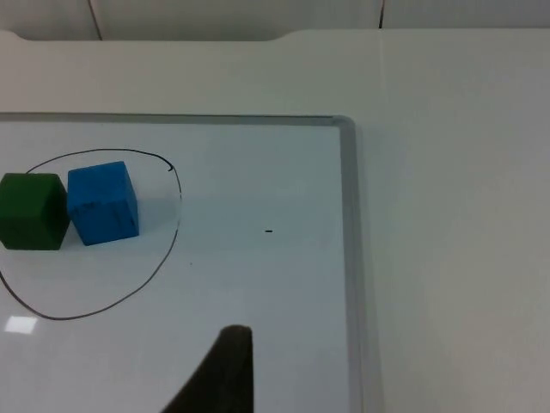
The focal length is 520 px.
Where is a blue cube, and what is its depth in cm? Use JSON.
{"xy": [104, 202], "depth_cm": 44.2}
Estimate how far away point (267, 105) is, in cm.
61.4
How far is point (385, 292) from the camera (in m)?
0.439
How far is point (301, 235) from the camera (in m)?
0.478
